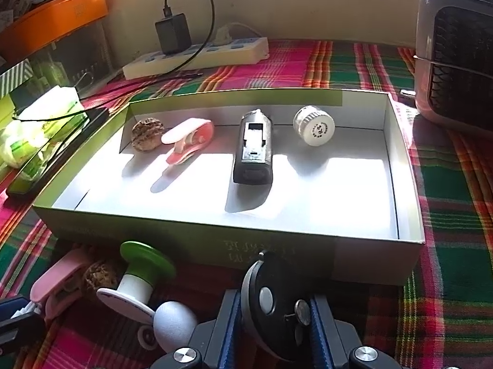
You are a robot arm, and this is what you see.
[request] At what distance from the camera does the pink clip at pixel (192,133) appear, in cm?
[reply] That's 21.9 cm.
[request] How far is the walnut at pixel (147,133) from where the picture was taken, in cm?
[reply] About 22.5 cm.
[request] I'm curious how wide the white cap at pixel (314,124) is. (Unit: cm)
[reply] Looks like 3.1 cm.
